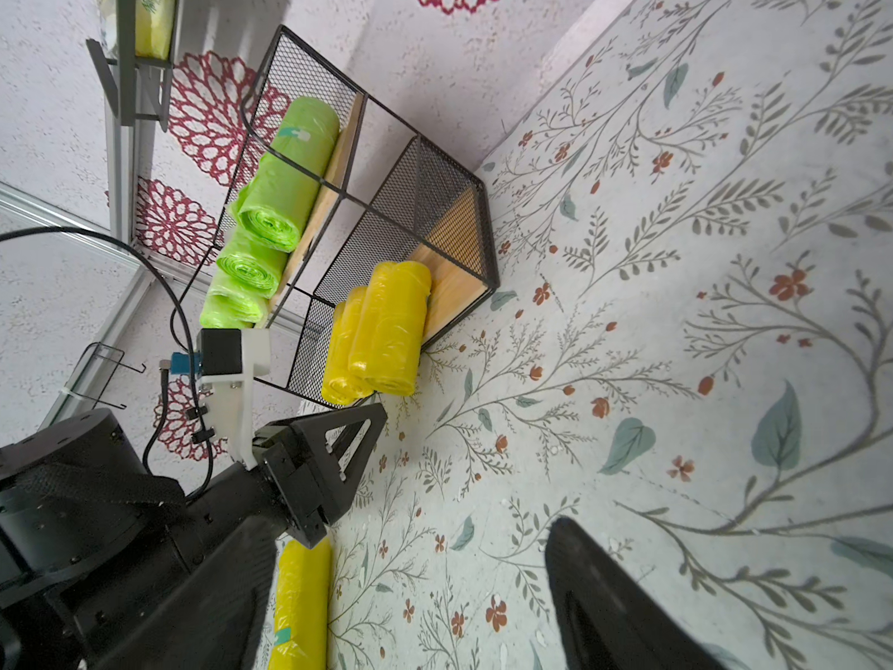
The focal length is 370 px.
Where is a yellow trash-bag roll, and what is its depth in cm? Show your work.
Position in the image: (403, 289)
Endpoints: (381, 391), (401, 263)
Size in pixels = √((401 - 381)² + (391 - 263)²) = 130 px
True size ≈ 13.2 cm
Depth = focal length × true size / size in pixels = 370 × 13.2 / 130 = 37.6 cm
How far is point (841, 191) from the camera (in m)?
0.160
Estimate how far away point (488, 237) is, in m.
0.382
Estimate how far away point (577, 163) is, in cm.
31.3
